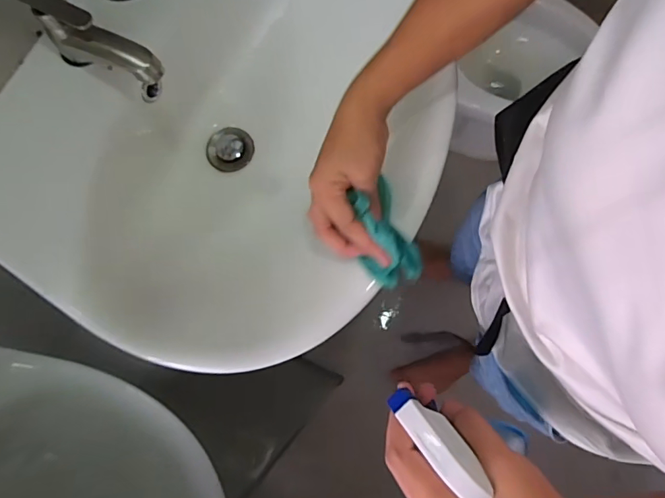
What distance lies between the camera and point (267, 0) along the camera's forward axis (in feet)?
1.797

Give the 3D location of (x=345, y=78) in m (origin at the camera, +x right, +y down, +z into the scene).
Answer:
(0.019, -0.225, 0.604)

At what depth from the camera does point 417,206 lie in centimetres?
46.4

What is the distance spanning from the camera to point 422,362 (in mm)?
1213

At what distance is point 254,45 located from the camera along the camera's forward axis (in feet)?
1.899

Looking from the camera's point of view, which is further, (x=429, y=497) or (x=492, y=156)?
(x=492, y=156)

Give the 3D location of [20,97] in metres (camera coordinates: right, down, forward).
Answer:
(-0.321, -0.159, 0.520)

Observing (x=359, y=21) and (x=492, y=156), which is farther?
(x=492, y=156)

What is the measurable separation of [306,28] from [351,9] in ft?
0.198

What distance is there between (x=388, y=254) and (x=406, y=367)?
856 mm

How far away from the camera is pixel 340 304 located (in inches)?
17.76

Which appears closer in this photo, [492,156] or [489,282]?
[489,282]

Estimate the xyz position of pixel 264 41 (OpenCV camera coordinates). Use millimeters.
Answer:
(-82, -257, 578)

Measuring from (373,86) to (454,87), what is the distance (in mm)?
132

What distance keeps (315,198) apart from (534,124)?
19.7cm

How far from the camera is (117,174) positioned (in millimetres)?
571

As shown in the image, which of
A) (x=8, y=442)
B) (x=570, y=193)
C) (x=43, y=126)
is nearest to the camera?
(x=570, y=193)

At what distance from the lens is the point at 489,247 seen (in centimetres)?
44.4

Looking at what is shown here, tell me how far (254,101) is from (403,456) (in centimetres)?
46.3

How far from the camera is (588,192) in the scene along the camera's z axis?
21.9 cm

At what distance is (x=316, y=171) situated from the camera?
42.1cm

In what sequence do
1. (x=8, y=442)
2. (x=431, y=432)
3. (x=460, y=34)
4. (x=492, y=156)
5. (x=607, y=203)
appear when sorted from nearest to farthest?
(x=607, y=203)
(x=431, y=432)
(x=460, y=34)
(x=8, y=442)
(x=492, y=156)

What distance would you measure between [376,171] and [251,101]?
0.271 m
